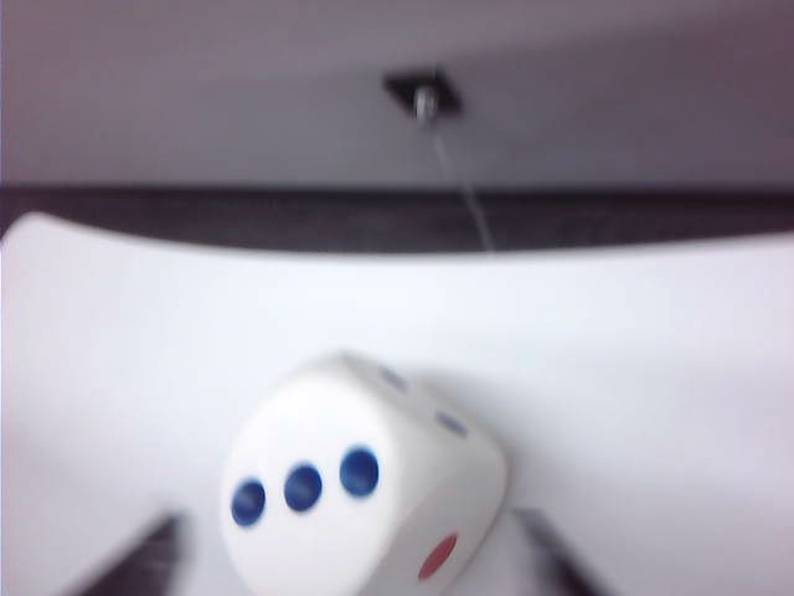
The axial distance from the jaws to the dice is 0.064 metres.
